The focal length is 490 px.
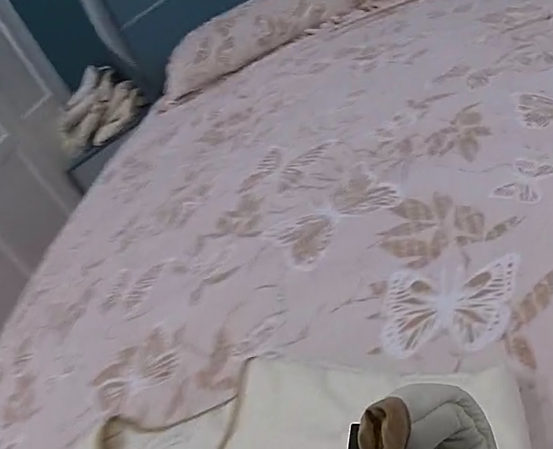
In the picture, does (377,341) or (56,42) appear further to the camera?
(56,42)

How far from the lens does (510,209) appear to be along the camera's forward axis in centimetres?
38.7

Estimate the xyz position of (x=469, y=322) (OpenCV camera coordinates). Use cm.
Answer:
(13.5, 6.7, 31.9)

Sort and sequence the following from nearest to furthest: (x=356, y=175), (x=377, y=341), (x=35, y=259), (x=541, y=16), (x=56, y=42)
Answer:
(x=377, y=341)
(x=356, y=175)
(x=541, y=16)
(x=35, y=259)
(x=56, y=42)

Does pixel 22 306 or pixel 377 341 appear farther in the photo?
pixel 22 306

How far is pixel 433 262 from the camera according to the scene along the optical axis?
387mm

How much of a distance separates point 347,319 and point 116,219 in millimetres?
678

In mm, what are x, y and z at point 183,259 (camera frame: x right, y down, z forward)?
(-124, 43, 644)

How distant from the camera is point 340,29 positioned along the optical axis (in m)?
1.264

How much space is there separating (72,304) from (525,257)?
0.680m

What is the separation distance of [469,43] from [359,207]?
46.1 centimetres

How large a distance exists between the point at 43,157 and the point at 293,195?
1738 mm

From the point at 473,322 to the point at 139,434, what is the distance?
31.9cm

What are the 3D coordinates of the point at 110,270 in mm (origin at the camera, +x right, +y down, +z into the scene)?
(-272, 65, 763)

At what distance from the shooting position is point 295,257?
0.498 m

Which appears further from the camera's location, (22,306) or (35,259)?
(35,259)

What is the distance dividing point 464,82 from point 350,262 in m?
0.360

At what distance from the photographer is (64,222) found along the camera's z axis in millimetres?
1954

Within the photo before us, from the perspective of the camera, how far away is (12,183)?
1755 mm

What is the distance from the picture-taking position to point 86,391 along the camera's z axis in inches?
21.04

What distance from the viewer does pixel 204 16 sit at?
5.597ft

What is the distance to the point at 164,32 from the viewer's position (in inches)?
69.70

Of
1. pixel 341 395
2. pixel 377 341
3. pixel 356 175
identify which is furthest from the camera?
pixel 356 175
